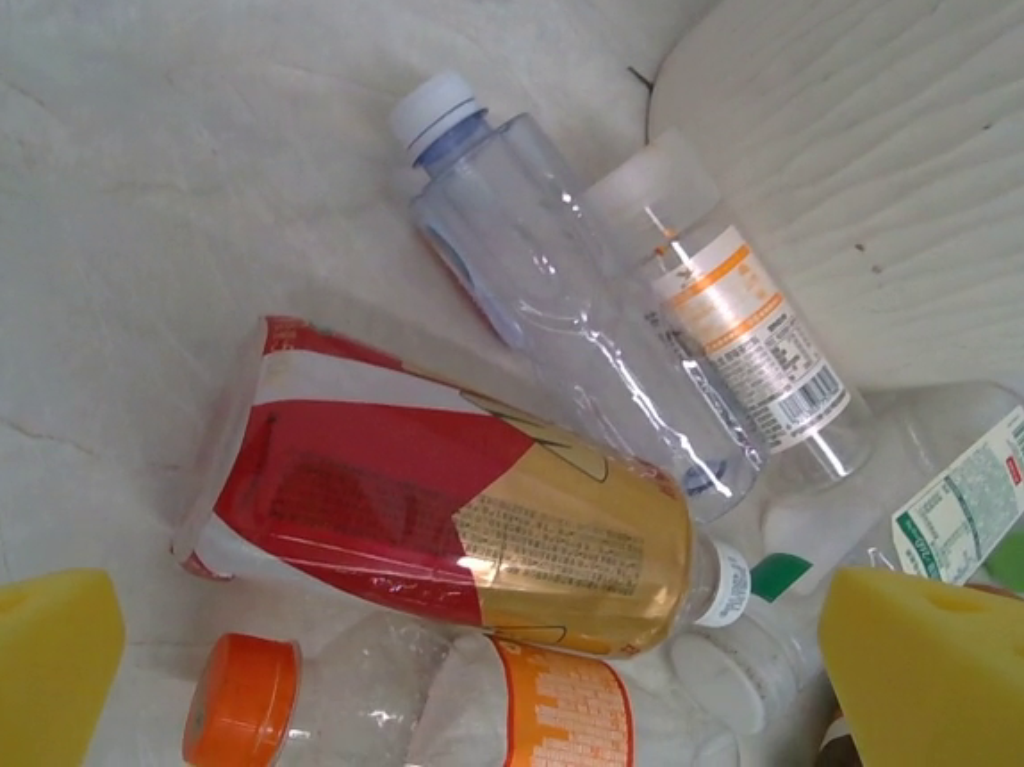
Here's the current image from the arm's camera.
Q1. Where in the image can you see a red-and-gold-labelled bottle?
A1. (x=441, y=527)

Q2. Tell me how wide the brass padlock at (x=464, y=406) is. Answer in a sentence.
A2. This image doesn't seem to have a brass padlock in it.

